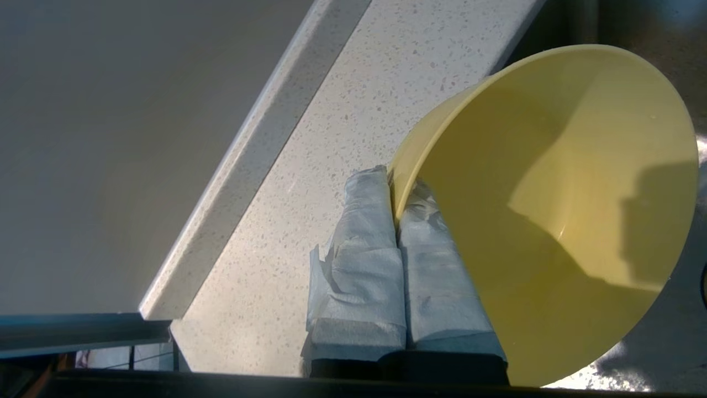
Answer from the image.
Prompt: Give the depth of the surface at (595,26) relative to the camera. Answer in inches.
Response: The depth is 13.2 in.

